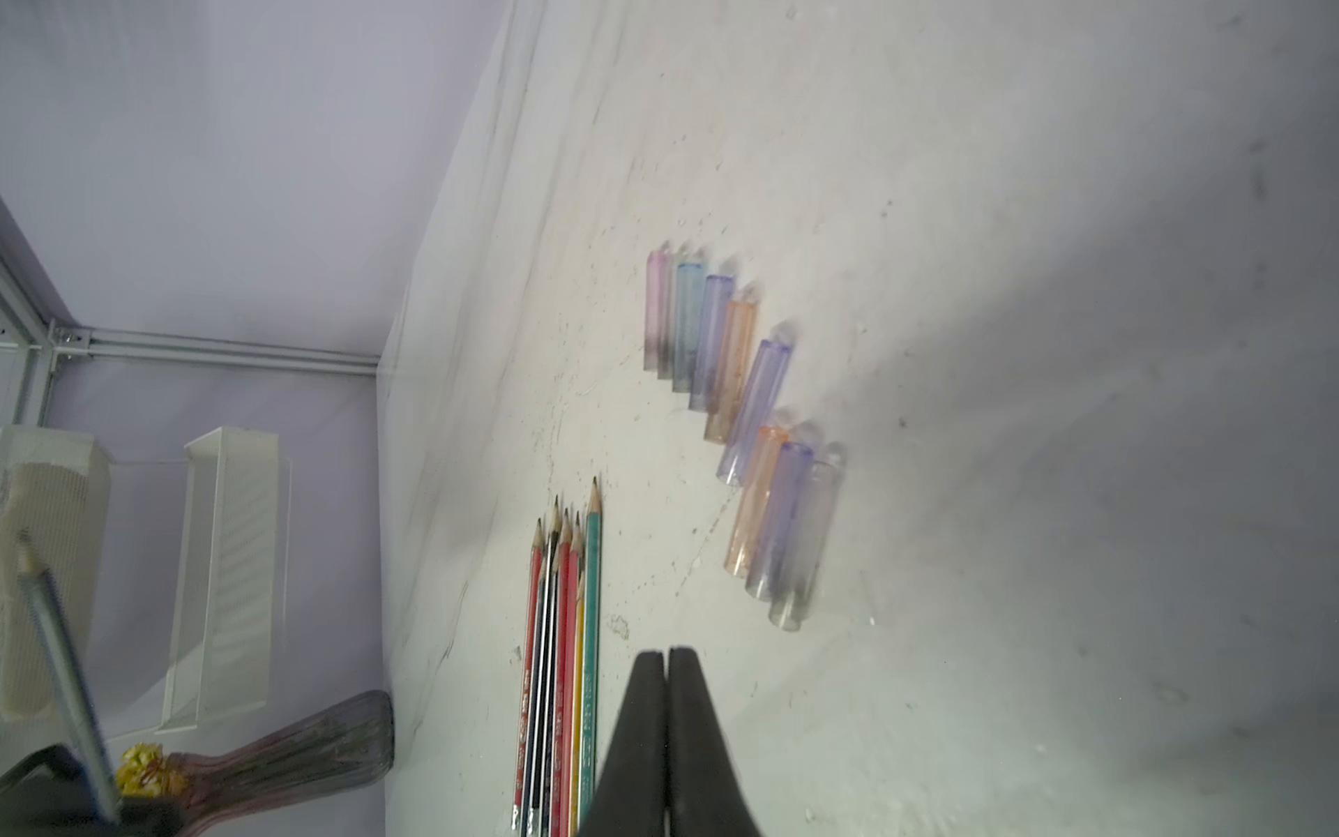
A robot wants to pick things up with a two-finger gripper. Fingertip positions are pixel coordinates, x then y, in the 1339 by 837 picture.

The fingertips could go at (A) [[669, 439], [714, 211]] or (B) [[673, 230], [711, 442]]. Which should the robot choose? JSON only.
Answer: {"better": "A", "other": "slips"}

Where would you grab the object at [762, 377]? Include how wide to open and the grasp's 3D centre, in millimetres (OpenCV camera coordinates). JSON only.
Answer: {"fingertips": [[667, 441], [737, 210]], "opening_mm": 87, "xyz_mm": [15, -27, 182]}

